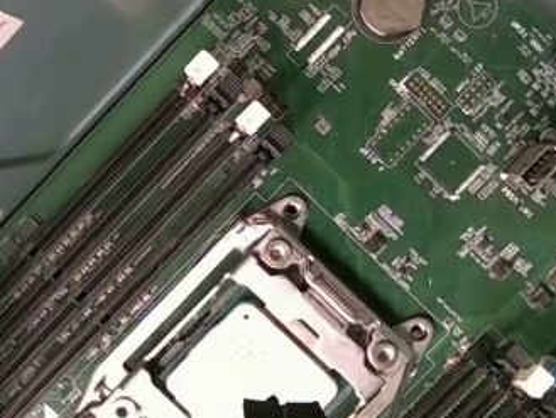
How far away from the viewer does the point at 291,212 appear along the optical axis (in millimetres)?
213

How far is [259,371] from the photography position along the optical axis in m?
0.210

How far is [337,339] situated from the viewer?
210 mm

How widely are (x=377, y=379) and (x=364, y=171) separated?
0.065m

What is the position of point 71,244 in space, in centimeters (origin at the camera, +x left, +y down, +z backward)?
(6.5, 1.1, -20.8)

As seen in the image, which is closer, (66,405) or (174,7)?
(174,7)

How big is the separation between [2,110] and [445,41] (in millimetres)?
136

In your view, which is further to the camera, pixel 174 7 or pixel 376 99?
pixel 376 99

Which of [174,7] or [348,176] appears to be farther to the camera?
[348,176]

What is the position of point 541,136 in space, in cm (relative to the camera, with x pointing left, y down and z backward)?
(-8.2, -2.3, -21.2)

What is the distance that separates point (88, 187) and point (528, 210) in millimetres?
138

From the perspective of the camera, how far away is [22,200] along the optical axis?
21.1cm

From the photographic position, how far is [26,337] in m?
0.213

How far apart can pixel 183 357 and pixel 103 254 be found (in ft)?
0.133

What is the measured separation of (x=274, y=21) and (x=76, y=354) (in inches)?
4.82

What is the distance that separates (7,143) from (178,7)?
6.4 cm

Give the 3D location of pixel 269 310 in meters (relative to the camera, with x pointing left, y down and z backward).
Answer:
(0.003, 0.031, -0.210)

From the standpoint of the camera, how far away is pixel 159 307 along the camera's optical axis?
21.2cm

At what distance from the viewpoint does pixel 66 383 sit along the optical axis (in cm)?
21.6

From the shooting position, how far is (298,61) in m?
0.206

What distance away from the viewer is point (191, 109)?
20.6cm
